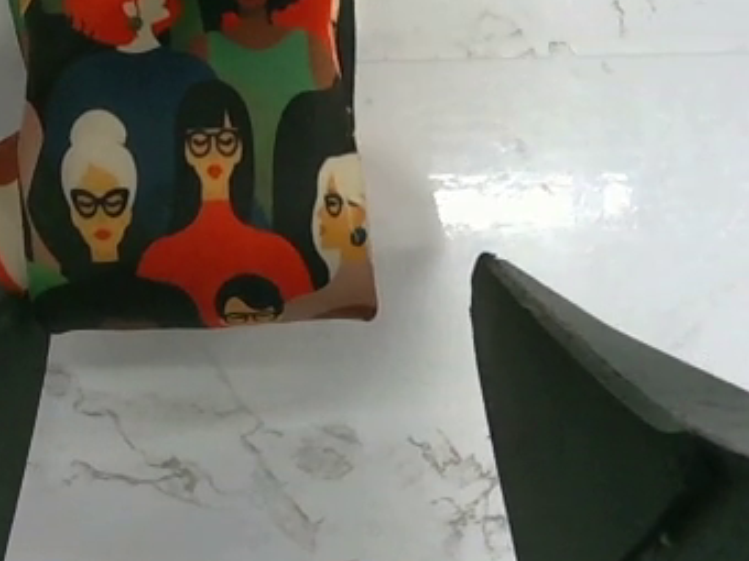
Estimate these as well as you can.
Measured from the fingertips, the fabric at (175,183) is 3 cm away.
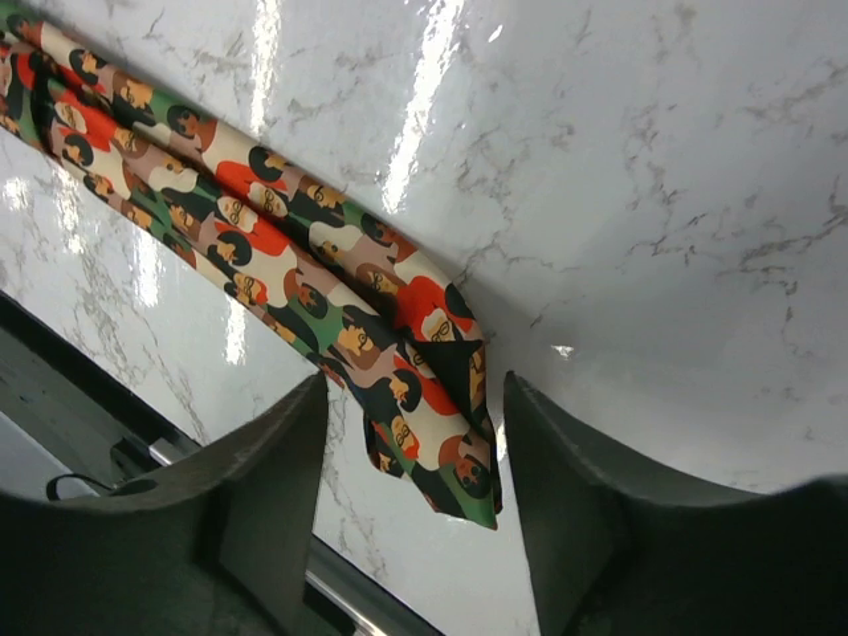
Measured from the fingertips, the fabric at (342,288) is 5 cm away.
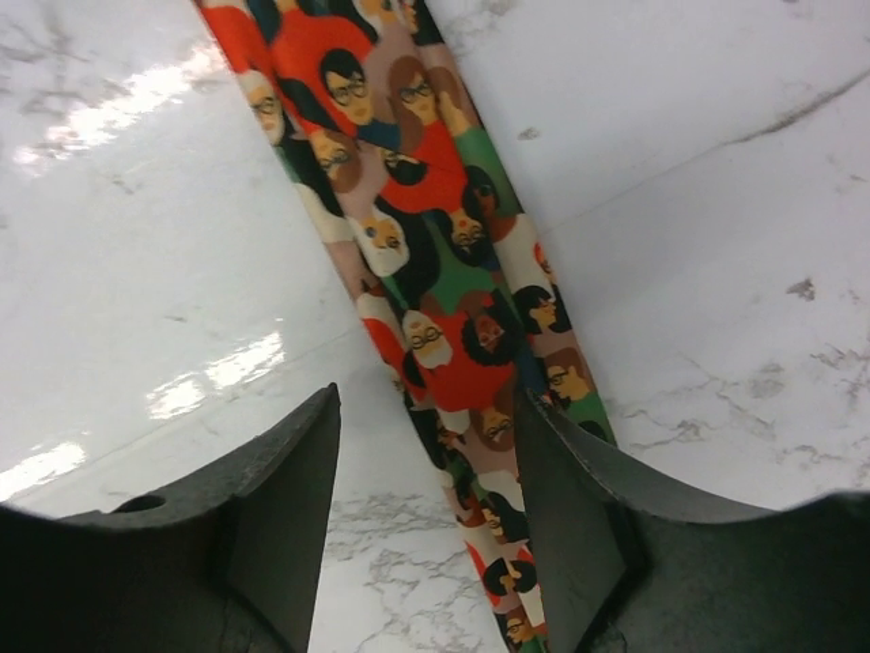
Measured from the fingertips, the fabric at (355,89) is 8 cm away.
